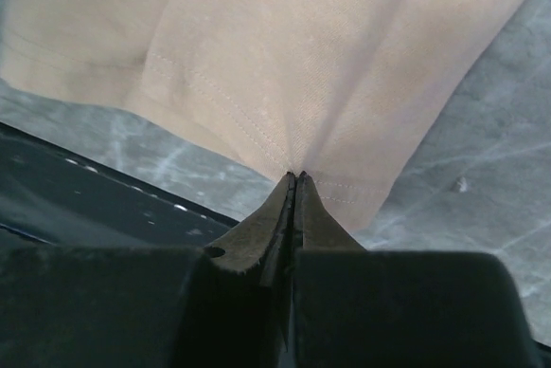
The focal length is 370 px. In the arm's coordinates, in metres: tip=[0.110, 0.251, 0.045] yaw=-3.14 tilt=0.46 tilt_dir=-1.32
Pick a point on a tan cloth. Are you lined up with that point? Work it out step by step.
Tan cloth: pixel (291, 41)
Spot straight below the gripper: (303, 163)
Offset right in the image: about -0.005 m
Offset up in the image: about 0.052 m
Image right, in the arm's axes = (cos(yaw), sin(yaw)) = (cos(-3.14), sin(-3.14)) = (-1.000, -0.002)
Image up, in the arm's axes = (-sin(yaw), cos(yaw)) = (0.002, -1.000)
Move = offset right * image right + offset up * image up = -0.005 * (-1.000, -0.002) + 0.052 * (0.002, -1.000) = (0.005, -0.052) m
Goal = tip + move = (0.110, 0.251) + (0.005, -0.052) = (0.115, 0.199) m
Length of the move = sqrt(0.005^2 + (-0.052)^2) = 0.052 m
Lined up (within 0.02 m)? 0.052 >= 0.02, so no
